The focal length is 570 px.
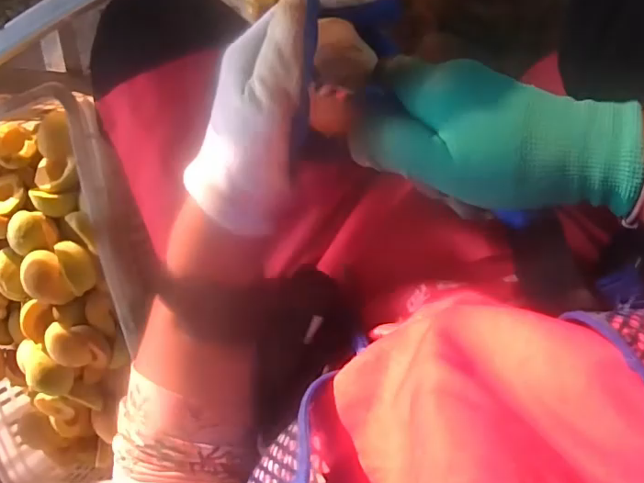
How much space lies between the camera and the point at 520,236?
0.302 metres

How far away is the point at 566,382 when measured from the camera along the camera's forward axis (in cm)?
19.3

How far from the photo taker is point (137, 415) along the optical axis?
1.067 feet

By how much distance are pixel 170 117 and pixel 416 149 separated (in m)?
0.197

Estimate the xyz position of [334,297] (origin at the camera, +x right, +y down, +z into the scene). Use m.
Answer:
(0.007, 0.034, 0.338)

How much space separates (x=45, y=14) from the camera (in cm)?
34.8

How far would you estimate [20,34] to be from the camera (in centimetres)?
35.5

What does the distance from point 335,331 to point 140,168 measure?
18.9 cm

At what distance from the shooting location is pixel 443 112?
250 millimetres

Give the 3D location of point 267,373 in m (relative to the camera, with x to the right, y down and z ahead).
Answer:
(-0.032, 0.078, 0.327)

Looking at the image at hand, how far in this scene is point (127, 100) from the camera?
1.252 feet

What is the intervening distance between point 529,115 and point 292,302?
16.8 cm

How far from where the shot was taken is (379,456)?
0.211 m

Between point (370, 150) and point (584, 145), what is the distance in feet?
0.342

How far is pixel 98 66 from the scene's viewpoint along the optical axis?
1.363 feet

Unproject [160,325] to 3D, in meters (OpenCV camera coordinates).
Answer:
(-0.096, 0.052, 0.327)
